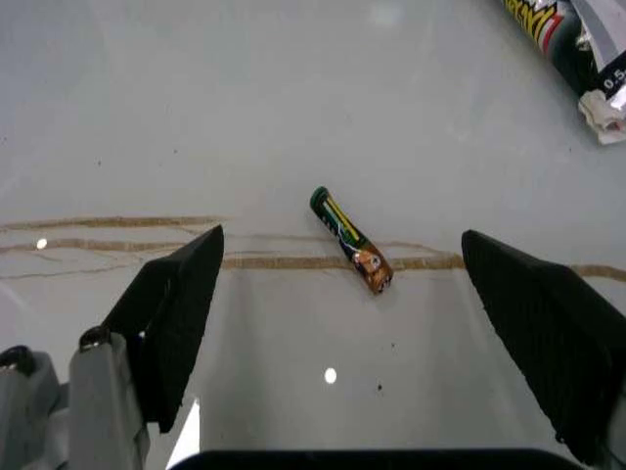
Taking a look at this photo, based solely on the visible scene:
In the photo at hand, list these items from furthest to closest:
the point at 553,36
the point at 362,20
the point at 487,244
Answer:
the point at 362,20 > the point at 553,36 > the point at 487,244

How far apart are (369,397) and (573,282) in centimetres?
6.3

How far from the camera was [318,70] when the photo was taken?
19.1cm

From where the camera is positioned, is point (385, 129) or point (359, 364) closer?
point (359, 364)

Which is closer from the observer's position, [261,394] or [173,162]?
[261,394]

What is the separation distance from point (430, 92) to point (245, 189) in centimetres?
11.0

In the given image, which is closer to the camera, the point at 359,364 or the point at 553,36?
the point at 359,364

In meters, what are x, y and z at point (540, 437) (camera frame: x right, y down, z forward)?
(0.072, 0.047, 0.097)

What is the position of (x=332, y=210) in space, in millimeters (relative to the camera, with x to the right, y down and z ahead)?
(9, -9, 134)

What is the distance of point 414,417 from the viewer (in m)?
0.10

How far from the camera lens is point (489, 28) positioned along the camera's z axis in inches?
7.93

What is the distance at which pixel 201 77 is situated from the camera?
0.641 ft

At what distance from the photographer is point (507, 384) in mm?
104

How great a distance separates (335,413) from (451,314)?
0.166 ft

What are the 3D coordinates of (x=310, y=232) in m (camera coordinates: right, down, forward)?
(0.000, -0.002, 0.137)

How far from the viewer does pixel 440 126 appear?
0.16m

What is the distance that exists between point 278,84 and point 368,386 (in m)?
0.14

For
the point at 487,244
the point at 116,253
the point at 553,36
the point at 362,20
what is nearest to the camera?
the point at 487,244

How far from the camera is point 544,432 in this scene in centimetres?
9.8

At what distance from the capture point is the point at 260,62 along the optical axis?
0.653ft

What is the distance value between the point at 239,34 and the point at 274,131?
0.09m

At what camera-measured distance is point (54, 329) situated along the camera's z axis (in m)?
0.12

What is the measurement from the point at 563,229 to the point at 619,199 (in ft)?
0.10
